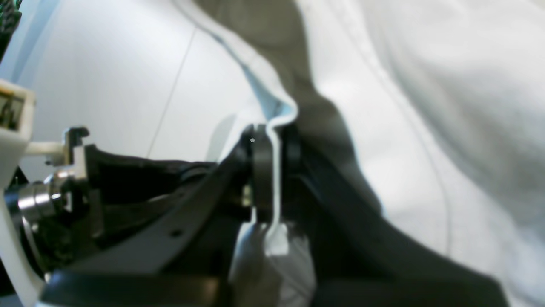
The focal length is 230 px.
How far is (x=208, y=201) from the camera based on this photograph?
7.0 cm

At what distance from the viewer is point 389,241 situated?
5.6 centimetres

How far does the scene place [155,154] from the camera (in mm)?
226

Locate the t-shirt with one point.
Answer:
[425,85]

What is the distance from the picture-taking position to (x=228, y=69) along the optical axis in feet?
0.638

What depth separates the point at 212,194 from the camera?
73mm

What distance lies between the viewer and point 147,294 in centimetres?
3.7

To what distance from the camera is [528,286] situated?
0.102 meters

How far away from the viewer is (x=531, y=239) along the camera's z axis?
0.339ft

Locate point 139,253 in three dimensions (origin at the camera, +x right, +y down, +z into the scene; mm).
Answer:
(-30, 22, 52)

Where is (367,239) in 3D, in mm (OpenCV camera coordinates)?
(23, 21, 56)
